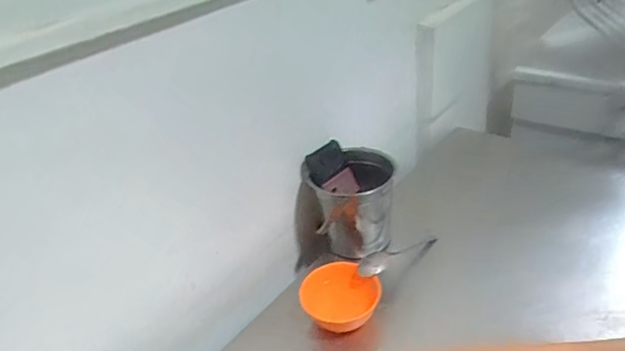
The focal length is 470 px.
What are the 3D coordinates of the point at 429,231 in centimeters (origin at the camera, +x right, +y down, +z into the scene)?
(19.1, 9.1, 76.9)

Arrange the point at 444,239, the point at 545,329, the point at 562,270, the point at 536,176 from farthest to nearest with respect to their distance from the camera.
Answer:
the point at 536,176 → the point at 444,239 → the point at 562,270 → the point at 545,329

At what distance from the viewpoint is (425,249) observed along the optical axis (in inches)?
28.23

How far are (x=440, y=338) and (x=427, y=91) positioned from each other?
70.7cm

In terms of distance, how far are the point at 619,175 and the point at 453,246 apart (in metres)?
0.384

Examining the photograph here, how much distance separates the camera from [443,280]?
0.679m

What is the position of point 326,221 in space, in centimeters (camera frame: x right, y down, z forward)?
(2.1, 6.9, 70.3)

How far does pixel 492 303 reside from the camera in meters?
0.647

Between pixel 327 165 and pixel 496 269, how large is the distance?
29.6cm

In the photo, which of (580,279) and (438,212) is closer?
(580,279)

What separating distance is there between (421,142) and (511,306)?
0.661 meters

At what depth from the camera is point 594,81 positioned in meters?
1.000

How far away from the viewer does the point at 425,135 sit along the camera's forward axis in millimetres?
1200

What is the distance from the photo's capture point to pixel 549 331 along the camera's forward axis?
0.610 m

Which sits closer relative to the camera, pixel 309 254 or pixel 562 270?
pixel 562 270

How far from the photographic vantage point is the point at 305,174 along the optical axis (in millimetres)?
751

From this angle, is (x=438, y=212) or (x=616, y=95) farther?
(x=616, y=95)

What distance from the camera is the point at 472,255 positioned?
714 millimetres

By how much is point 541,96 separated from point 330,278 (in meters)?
0.765

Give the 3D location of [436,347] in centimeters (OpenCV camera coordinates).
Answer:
(16.3, 22.6, 61.7)

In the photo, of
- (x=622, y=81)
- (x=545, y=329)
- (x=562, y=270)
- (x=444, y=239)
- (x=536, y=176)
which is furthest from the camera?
(x=622, y=81)

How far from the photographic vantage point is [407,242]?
78.5 centimetres

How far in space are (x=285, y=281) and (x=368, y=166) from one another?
0.792 feet
